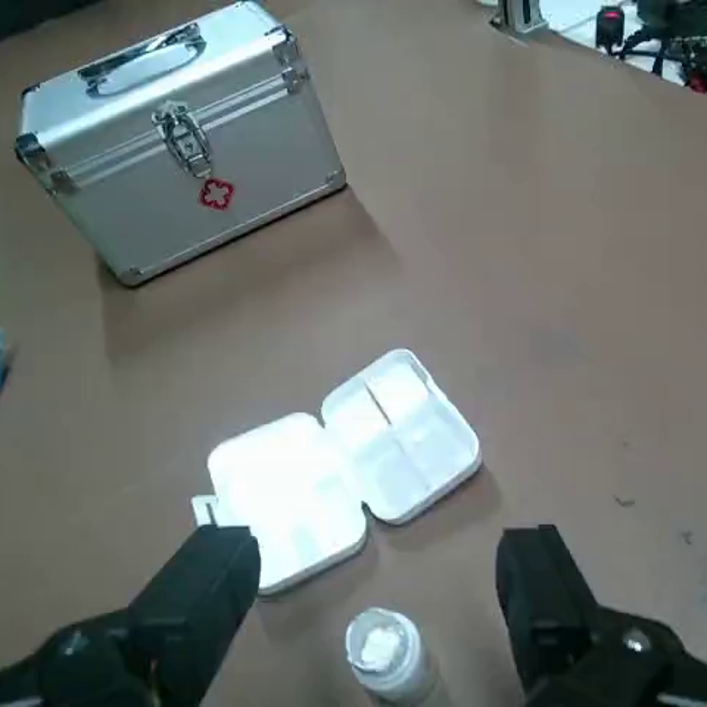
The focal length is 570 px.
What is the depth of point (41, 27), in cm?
143.7
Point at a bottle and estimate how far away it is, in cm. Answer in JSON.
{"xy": [392, 663], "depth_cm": 24.1}
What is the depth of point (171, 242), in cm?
54.7
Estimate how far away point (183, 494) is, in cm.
38.7
